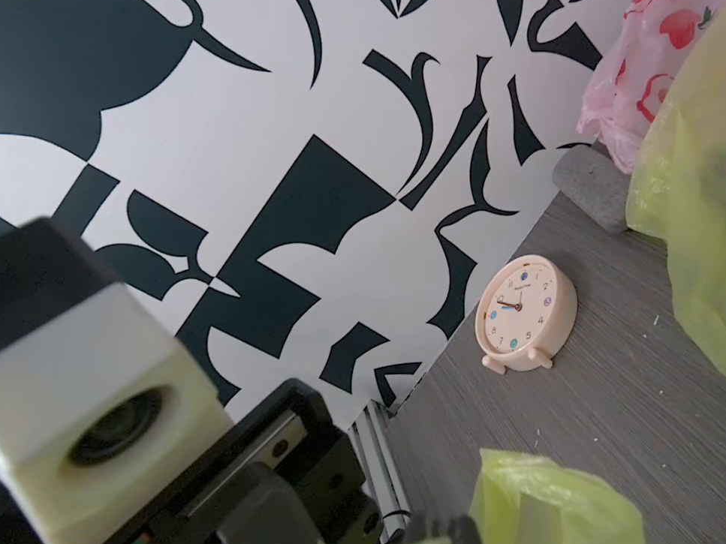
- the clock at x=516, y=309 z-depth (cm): 56.0
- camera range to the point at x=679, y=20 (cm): 49.1
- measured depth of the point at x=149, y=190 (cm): 61.5
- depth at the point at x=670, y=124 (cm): 42.7
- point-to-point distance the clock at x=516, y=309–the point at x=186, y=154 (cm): 40.5
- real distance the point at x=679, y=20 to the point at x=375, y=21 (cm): 34.5
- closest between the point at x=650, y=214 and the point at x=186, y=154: point at x=650, y=214
